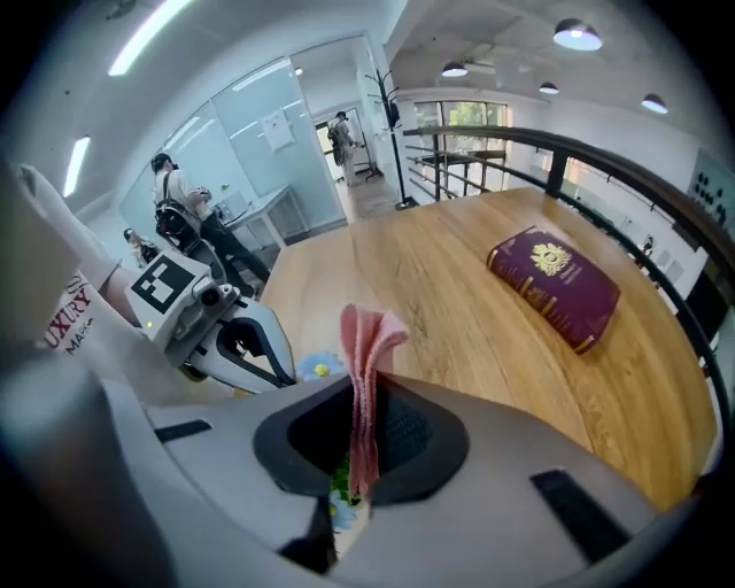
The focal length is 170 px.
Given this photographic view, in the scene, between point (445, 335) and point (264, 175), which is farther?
point (264, 175)

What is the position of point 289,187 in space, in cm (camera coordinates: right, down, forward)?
(-105.5, -134.7, 201.9)

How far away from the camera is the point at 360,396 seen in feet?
0.27

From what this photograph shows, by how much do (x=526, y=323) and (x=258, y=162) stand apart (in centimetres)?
277.0

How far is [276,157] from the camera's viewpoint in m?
1.73

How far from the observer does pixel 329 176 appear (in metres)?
2.05

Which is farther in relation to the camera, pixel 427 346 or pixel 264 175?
pixel 264 175

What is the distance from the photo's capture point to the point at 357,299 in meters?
0.32

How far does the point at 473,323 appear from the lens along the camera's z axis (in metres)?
0.23

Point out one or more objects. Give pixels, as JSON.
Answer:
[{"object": "pink cloth", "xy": [366, 343]}]

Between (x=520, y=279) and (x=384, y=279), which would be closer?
(x=520, y=279)

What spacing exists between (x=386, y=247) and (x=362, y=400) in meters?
0.36

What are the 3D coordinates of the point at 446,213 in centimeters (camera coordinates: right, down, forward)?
(21.8, -21.4, 44.7)

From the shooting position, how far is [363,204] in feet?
8.57

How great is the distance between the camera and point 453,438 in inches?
1.63

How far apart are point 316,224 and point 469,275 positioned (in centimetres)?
256.8

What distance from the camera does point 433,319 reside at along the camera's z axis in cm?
25.7

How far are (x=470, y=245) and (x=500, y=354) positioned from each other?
0.24 metres
